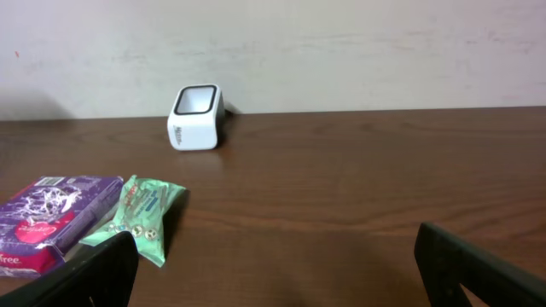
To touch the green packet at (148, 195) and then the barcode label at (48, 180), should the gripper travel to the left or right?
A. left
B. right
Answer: A
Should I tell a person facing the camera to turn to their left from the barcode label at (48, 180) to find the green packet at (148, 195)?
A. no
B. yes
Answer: B
